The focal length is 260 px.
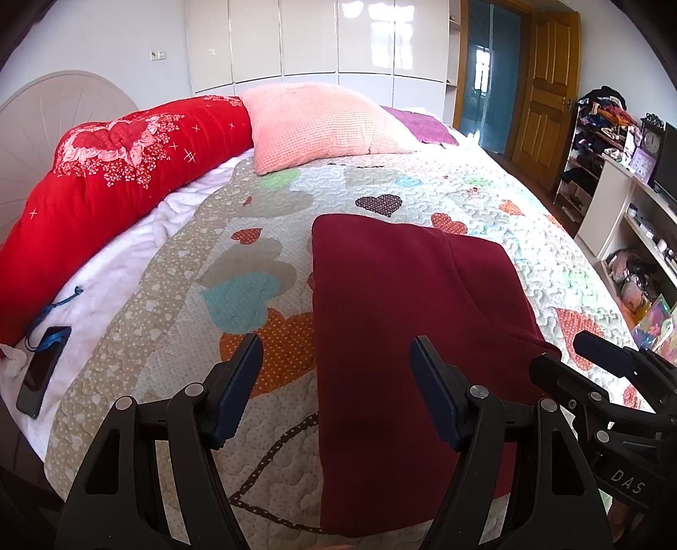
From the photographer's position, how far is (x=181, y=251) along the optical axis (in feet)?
1.050

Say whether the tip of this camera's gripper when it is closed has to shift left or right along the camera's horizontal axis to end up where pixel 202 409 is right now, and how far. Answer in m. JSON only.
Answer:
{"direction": "left", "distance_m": 0.041}

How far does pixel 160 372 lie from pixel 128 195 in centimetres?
34.7

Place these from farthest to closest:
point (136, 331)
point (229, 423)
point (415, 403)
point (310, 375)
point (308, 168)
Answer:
1. point (308, 168)
2. point (136, 331)
3. point (310, 375)
4. point (415, 403)
5. point (229, 423)

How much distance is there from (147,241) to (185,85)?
2.108 m

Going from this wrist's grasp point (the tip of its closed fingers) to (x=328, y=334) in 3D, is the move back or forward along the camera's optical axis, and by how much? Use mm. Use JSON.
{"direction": "forward", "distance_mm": 44}

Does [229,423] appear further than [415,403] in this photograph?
No

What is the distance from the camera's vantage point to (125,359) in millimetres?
193

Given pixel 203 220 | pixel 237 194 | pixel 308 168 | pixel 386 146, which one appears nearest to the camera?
pixel 203 220

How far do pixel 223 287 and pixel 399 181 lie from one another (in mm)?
361

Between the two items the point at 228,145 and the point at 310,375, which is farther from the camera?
the point at 228,145

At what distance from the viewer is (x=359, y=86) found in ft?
5.152

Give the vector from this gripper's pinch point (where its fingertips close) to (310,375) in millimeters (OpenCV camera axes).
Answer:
(-19, 44, 69)

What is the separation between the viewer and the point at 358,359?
0.524 ft

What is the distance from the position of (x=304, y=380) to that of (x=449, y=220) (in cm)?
31.4

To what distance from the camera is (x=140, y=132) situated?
0.362 metres

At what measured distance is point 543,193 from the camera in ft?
5.930

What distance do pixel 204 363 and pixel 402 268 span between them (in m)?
0.193

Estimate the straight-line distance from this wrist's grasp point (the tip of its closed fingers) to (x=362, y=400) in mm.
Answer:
43

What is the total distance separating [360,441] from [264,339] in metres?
0.132

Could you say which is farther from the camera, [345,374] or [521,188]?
[521,188]

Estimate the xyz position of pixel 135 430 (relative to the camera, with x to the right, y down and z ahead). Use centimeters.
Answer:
(-6.0, 4.6, 5.1)

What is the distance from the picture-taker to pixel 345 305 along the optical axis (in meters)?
0.189

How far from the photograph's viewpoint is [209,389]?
7.4 cm

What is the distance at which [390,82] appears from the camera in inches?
60.52

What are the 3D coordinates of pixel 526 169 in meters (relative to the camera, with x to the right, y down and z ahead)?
(2.078, -1.177, 2.089)

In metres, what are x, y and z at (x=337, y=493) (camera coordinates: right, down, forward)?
(0.001, 0.118, 0.107)
